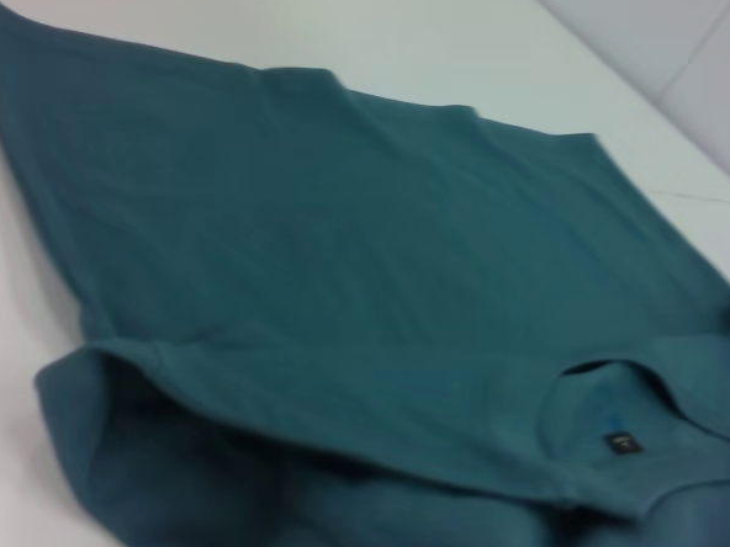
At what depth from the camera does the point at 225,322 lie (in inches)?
12.06

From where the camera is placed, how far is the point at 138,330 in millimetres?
284

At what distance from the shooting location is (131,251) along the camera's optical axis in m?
0.313

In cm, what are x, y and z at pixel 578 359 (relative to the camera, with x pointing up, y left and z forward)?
(-4.5, -11.3, 39.8)

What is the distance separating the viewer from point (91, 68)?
1.331 ft

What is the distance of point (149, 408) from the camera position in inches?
10.15

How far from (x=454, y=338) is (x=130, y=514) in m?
0.188

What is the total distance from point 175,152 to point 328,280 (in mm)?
104

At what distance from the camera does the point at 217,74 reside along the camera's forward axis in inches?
18.42

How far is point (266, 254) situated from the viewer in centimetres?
35.6

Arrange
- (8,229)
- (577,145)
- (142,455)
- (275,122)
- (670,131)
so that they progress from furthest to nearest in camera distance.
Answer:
(670,131) → (577,145) → (275,122) → (8,229) → (142,455)

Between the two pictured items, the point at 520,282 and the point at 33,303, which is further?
the point at 520,282

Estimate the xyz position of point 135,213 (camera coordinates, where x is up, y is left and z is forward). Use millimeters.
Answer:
(26, 101, 333)

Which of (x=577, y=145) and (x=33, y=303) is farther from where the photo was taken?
(x=577, y=145)

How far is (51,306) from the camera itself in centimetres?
27.6

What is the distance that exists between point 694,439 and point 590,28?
774 mm

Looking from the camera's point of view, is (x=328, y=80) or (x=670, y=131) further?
(x=670, y=131)

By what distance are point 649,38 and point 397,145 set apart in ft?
2.005

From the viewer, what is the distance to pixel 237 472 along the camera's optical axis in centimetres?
25.5

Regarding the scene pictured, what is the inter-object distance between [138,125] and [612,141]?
20.68 inches

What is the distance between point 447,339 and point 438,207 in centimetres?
12.2

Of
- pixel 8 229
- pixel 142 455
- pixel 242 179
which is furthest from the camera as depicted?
pixel 242 179

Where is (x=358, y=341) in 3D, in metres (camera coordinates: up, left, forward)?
(-0.031, 0.003, 0.337)
